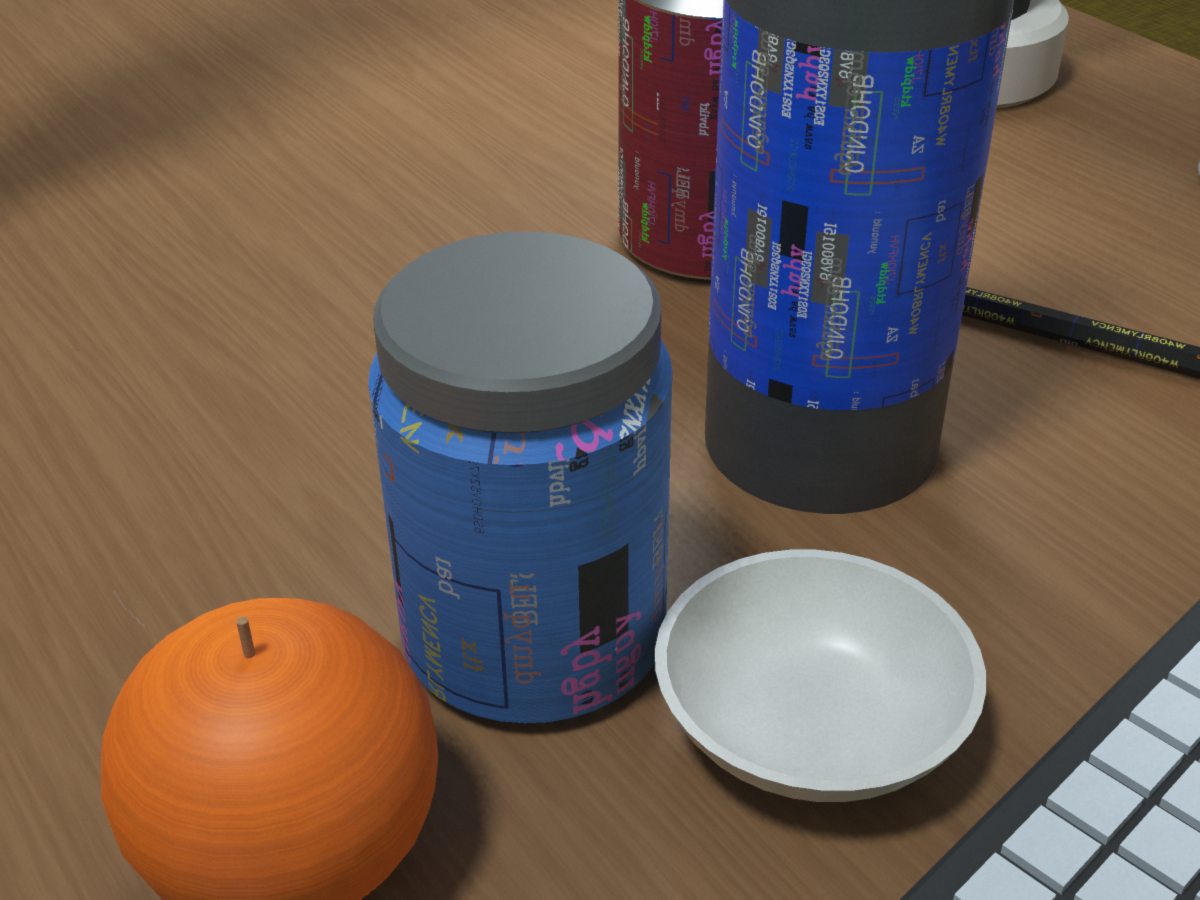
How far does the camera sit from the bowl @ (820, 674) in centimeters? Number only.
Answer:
40.4
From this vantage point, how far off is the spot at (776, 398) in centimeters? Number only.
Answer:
44.2
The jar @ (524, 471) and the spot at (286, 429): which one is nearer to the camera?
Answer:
jar @ (524, 471)
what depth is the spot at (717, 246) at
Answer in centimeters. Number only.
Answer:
43.9
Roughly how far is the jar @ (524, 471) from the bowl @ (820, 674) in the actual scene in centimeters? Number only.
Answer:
11.6
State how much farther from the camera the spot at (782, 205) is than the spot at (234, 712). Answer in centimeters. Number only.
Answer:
9.2
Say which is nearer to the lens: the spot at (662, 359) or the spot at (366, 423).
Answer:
spot at (662, 359)
